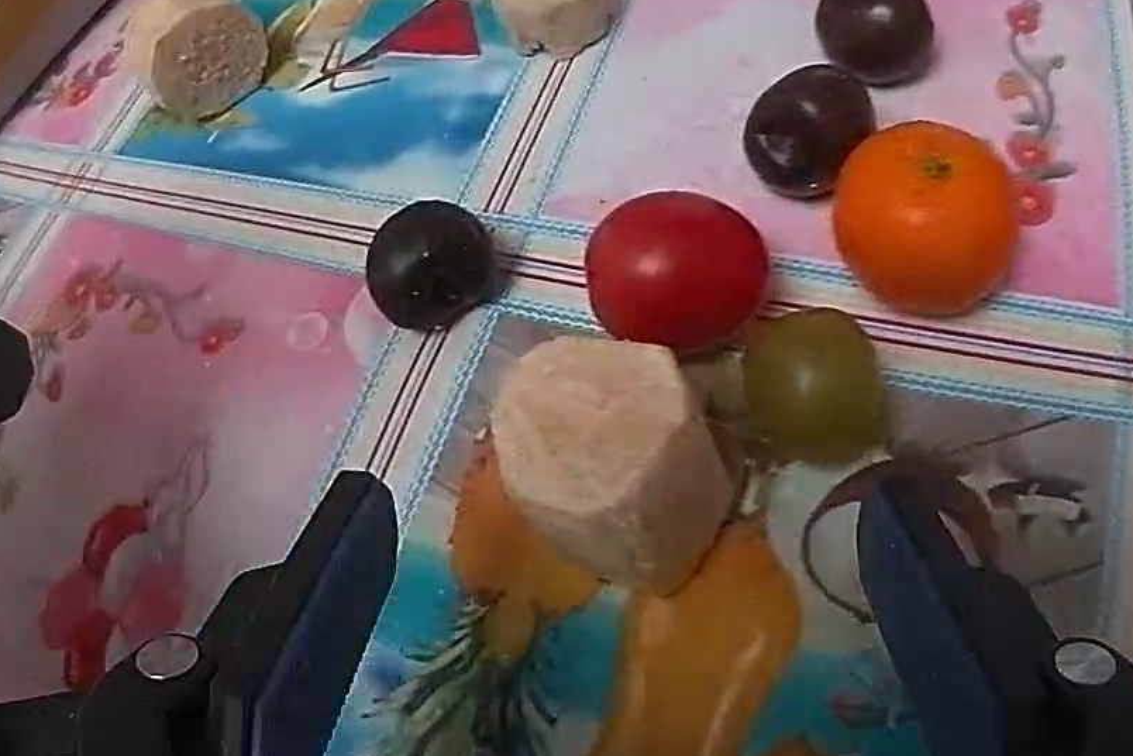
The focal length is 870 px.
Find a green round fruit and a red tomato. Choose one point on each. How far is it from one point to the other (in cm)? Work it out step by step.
Green round fruit: pixel (816, 378), depth ≈ 13.4 cm
Red tomato: pixel (675, 268), depth ≈ 14.4 cm
Offset in the image plane ≈ 2.8 cm
Depth offset = 14.4 − 13.4 = 1.0 cm
Total distance = √(offset in the image plane² + depth offset²) = √(2.8² + 1.0²) = 3.0 cm
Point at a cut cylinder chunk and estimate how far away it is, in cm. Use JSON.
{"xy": [612, 463], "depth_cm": 11.8}
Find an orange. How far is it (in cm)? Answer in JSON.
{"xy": [925, 219], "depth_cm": 14.0}
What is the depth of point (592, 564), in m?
0.132
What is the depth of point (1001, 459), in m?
0.139
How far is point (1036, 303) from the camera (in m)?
0.153
